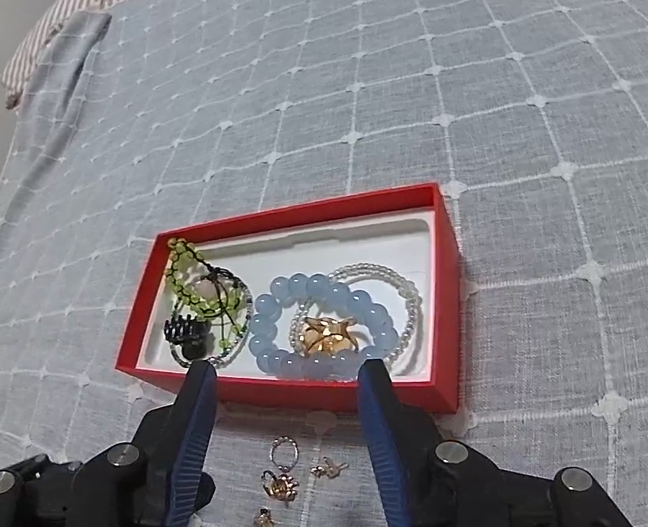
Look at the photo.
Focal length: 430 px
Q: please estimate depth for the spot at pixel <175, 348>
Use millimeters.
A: 239 millimetres
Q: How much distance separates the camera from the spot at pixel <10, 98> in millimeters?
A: 838 millimetres
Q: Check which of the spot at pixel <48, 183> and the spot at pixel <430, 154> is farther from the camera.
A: the spot at pixel <48, 183>
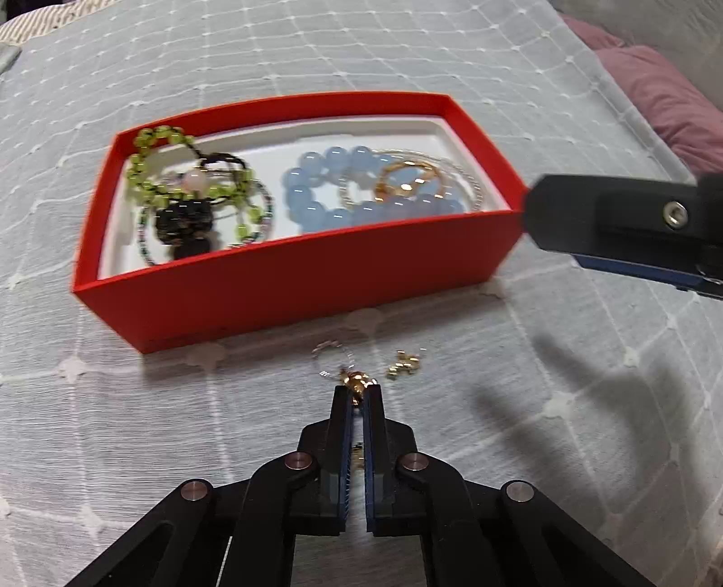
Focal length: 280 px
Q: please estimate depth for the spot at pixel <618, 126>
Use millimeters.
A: 326 millimetres
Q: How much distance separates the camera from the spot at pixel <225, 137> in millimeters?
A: 136 millimetres
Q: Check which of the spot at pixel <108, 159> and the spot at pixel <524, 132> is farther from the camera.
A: the spot at pixel <524, 132>
